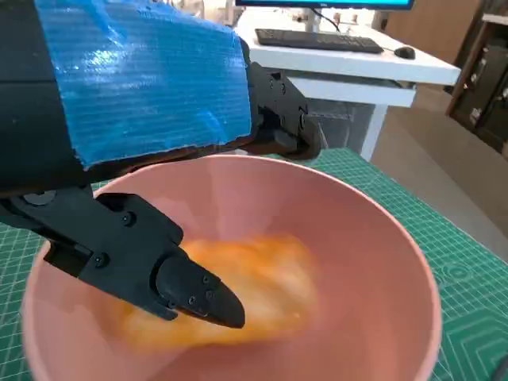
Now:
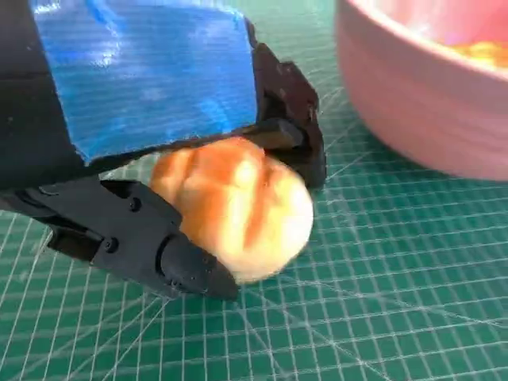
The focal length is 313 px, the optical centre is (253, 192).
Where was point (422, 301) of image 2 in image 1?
out of view
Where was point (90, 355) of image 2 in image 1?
out of view
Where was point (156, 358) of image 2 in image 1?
out of view
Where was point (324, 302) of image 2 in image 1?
out of view
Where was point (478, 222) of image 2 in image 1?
out of view
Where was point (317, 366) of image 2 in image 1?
out of view
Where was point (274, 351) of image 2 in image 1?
out of view
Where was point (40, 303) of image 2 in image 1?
out of view
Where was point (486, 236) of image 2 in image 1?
out of view
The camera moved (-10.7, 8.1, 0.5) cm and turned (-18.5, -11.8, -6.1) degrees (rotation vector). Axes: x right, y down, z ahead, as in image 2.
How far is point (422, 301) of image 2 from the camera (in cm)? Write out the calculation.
Match in image 1: out of view, so can't triangulate
Estimated depth ≈ 14.9 cm
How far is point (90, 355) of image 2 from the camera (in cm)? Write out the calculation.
Match in image 1: out of view, so can't triangulate
Estimated depth ≈ 13.2 cm
